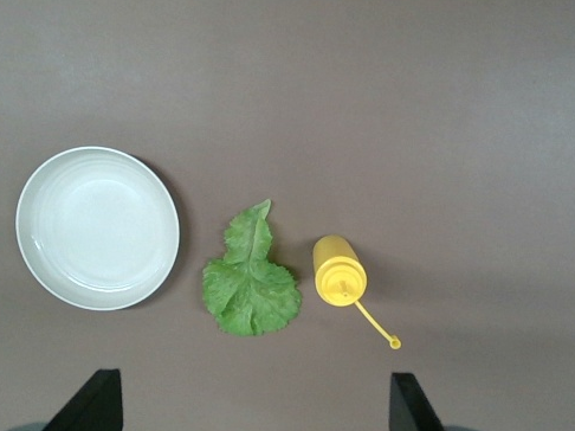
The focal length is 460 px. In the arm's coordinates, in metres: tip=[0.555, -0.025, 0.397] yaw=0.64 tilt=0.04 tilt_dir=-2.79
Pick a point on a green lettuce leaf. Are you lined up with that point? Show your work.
Green lettuce leaf: pixel (252, 296)
Spot straight below the gripper: (292, 231)
Gap right in the picture ~ -0.049 m
Gap up in the picture ~ -0.079 m
Picture right, in the arm's axes = (cos(yaw), sin(yaw)) = (cos(0.64), sin(0.64)) = (0.802, 0.597)
Picture up, in the arm's axes = (-sin(yaw), cos(yaw)) = (-0.597, 0.802)
Move = gap right * picture right + gap up * picture up = -0.049 * (0.802, 0.597) + (-0.079) * (-0.597, 0.802) = (0.008, -0.093) m
Goal = tip + move = (0.555, -0.025) + (0.008, -0.093) = (0.563, -0.118) m
Distance to move = sqrt(0.008**2 + (-0.093)**2) = 0.093 m
Lined up (within 0.02 m)? 0.093 >= 0.02, so no
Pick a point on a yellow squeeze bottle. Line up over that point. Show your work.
Yellow squeeze bottle: pixel (338, 272)
Spot straight below the gripper: (292, 231)
Gap right in the picture ~ 0.047 m
Gap up in the picture ~ -0.019 m
Picture right, in the arm's axes = (cos(yaw), sin(yaw)) = (cos(0.64), sin(0.64)) = (0.802, 0.597)
Picture up, in the arm's axes = (-sin(yaw), cos(yaw)) = (-0.597, 0.802)
Move = gap right * picture right + gap up * picture up = 0.047 * (0.802, 0.597) + (-0.019) * (-0.597, 0.802) = (0.049, 0.013) m
Goal = tip + move = (0.555, -0.025) + (0.049, 0.013) = (0.604, -0.012) m
Distance to move = sqrt(0.049**2 + 0.013**2) = 0.051 m
Lined up to begin with (within 0.02 m)? 0.051 >= 0.02, so no
